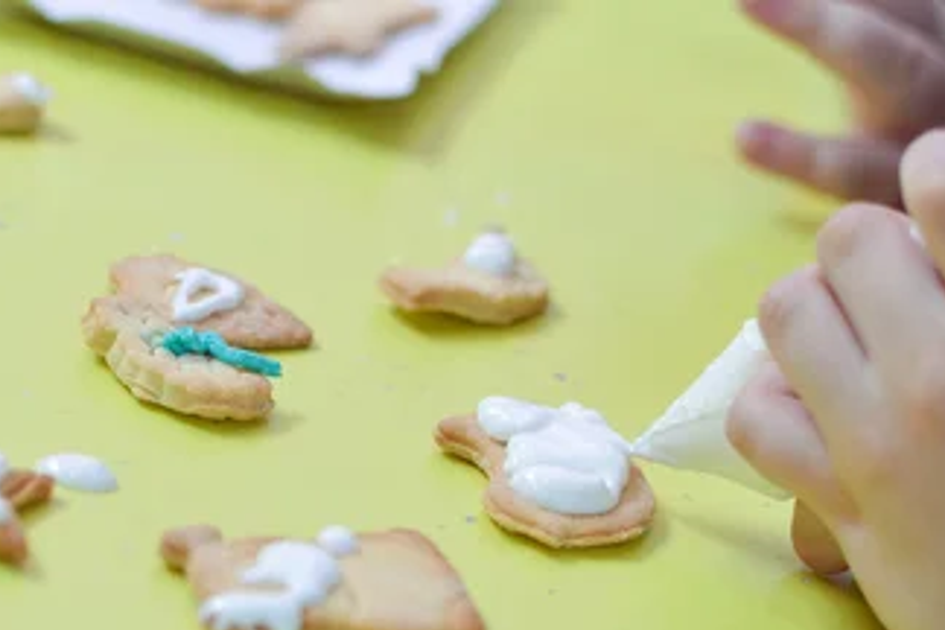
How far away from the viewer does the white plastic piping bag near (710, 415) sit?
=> around 53.2 centimetres
